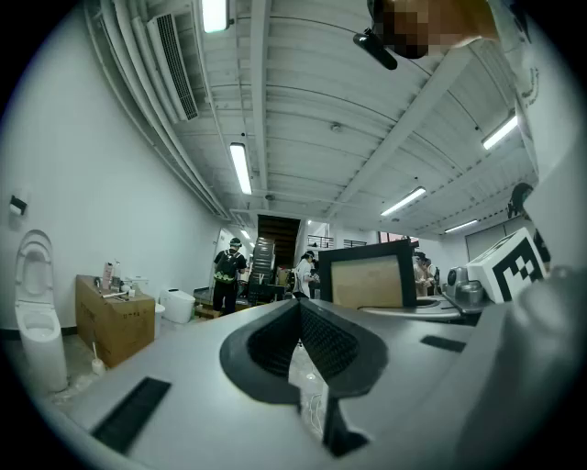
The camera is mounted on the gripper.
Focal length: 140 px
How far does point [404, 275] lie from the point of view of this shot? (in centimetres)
roughly 12.3cm
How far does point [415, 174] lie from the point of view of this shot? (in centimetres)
roughly 185.4cm
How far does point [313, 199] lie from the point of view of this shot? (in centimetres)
roughly 308.6cm
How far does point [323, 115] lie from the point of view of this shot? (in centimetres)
roughly 127.4cm
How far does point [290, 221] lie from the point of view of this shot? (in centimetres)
roughly 404.5cm
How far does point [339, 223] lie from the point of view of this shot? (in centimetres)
roughly 363.1cm
